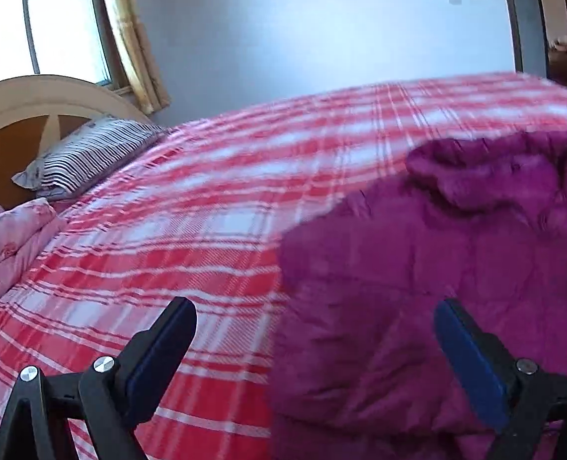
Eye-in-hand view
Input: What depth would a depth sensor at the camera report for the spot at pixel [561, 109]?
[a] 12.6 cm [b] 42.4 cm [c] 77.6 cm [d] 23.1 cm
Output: [b]
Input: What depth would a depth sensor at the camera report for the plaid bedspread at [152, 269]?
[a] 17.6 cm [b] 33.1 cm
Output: [b]
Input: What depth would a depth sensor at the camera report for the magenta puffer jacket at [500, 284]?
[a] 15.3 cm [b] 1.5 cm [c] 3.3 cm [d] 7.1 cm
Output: [a]
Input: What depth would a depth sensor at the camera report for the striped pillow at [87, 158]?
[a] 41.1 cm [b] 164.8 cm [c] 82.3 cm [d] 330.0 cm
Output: [c]
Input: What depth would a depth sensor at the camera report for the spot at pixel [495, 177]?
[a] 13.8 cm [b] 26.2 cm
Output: [b]
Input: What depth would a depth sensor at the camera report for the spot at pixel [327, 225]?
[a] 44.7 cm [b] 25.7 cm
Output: [b]
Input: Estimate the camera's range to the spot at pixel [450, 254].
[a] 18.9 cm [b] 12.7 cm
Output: [a]
